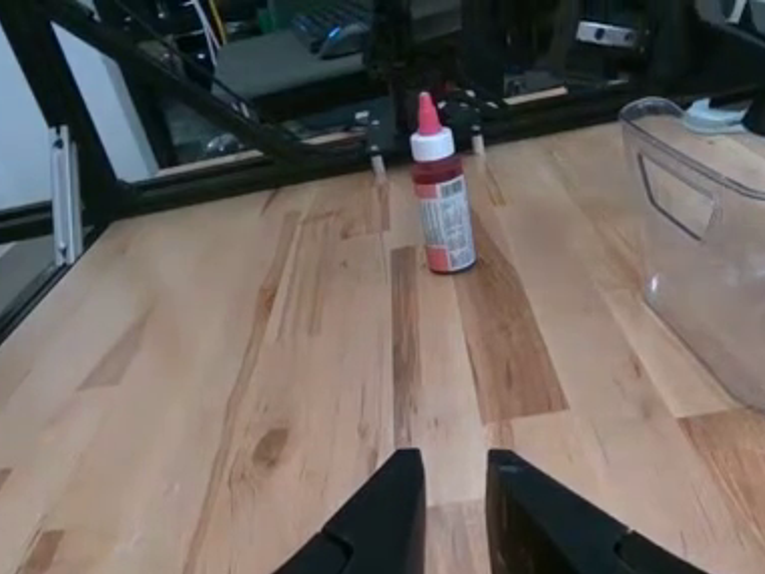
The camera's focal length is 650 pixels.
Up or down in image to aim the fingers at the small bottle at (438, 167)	up
